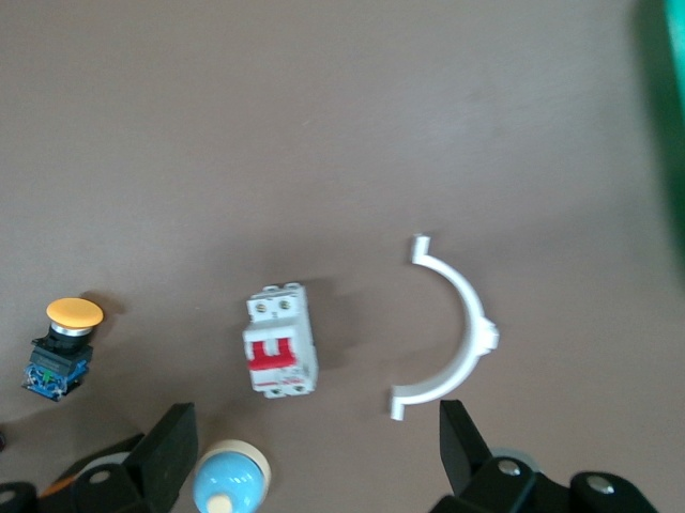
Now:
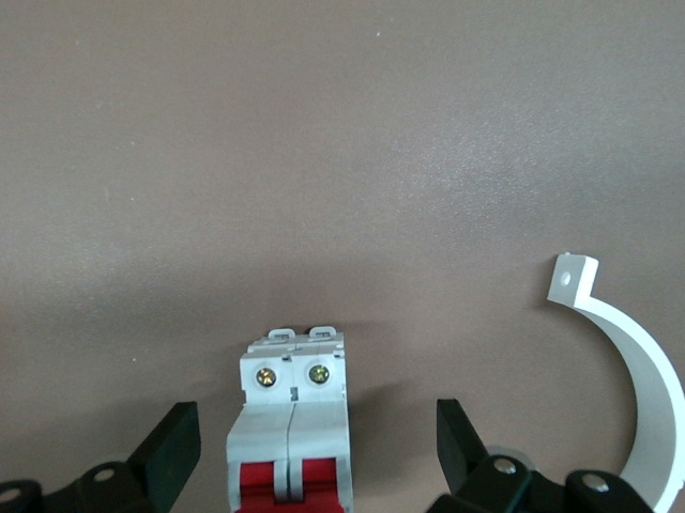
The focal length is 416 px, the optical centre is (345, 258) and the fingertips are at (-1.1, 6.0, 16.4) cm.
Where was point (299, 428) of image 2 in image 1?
[275, 326]
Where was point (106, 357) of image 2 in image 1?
[184, 305]
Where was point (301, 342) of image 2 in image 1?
[279, 291]
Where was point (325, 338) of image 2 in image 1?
[292, 288]
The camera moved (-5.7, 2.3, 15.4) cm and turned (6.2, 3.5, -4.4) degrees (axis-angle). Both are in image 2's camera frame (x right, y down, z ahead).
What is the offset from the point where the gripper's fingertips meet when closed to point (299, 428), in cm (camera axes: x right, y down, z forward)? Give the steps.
Match in image 1: (275, 326)
Lens distortion: small
Without the rotation = (275, 326) rotated by (-6.2, -3.5, 4.4) degrees = (240, 368)
Shift in y = 368 - 428 = -60 px
Pixels from centre = 368 - 258 = 110 px
Depth = (focal length × move down - pixels from centre × move ahead) / shift = (416 × 2.3 - 110 × 15.4) / (-60) = (956.8 - 1694) / (-60) = -737.2 / (-60) = 12.3 cm
Right of the camera = (x - centre x) × depth / focal length = (299 - 345) × 12.3 / 416 = -1.4 cm
Down from the camera = (y - centre y) × depth / focal length = (428 - 258) × 12.3 / 416 = 5.0 cm
From the fingertips = (right, down, depth) - fingertips = (-1.4, 5.0, 12.3) - (-1.1, 6.0, 16.4) = (-0.3, -1.0, -4.1) cm
Between the fingers? maybe
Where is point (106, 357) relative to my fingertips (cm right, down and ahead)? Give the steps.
Match in image 1: (184, 305)
Lens distortion: small
Without the rotation = (184, 305) rotated by (-6.2, -3.5, 4.4) degrees = (146, 339)
Shift in x = 146 - 106 = 40 px
Pixels from centre = 146 - 345 = -199 px
Depth = (focal length × move right - pixels from centre × move ahead) / shift = (416 × (-5.7) - (-199) × 15.4) / 40 = (-2371.2 - (-3064.6)) / 40 = 693.4 / 40 = 17.3 cm
Right of the camera ≈ -10.1 cm
Down from the camera ≈ 4.2 cm
From the fingertips = (right, down, depth) - fingertips = (-10.1, 4.2, 17.3) - (-1.1, 6.0, 16.4) = (-9.0, -1.8, 0.9) cm
Between the fingers? no
